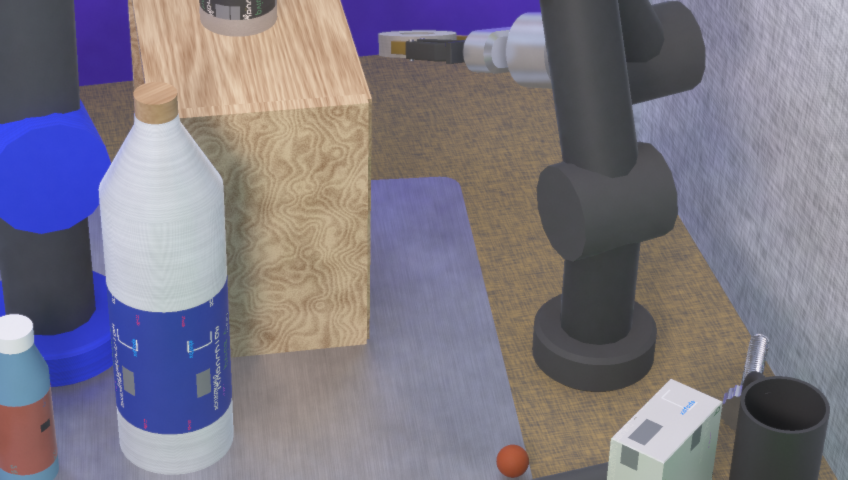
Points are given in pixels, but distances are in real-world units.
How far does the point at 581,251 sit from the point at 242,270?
0.887ft

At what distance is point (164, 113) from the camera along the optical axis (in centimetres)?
141.3

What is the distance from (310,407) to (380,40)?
37.9 centimetres

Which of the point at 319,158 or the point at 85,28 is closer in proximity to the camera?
the point at 319,158

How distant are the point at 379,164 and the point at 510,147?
0.418ft

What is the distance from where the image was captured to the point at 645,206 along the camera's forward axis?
1.575m

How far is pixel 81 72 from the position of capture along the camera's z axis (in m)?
2.043

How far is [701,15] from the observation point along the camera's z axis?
2003mm

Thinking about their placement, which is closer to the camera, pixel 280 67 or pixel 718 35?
pixel 280 67

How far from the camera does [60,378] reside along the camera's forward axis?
1635 millimetres

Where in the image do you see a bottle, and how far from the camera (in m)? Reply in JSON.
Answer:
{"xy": [167, 292], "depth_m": 1.464}

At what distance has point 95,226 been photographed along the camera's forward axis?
1825 mm

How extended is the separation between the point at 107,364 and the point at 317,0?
342 millimetres

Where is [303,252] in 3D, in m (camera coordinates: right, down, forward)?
(-0.095, 0.010, 1.632)

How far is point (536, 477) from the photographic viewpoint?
157.2cm

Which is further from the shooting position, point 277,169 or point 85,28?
point 85,28

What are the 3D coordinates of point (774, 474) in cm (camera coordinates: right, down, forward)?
(25.6, 17.1, 150.9)

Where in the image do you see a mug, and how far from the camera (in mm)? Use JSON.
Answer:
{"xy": [780, 413], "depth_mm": 1555}

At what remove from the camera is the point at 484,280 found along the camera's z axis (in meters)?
1.775
